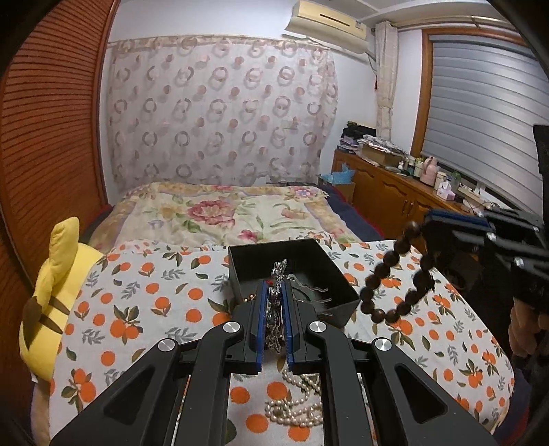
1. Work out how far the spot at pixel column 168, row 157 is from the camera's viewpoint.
~174.5 centimeters.
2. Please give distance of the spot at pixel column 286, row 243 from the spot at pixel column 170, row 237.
~70.6 centimeters.
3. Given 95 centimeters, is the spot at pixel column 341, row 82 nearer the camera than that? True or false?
False.
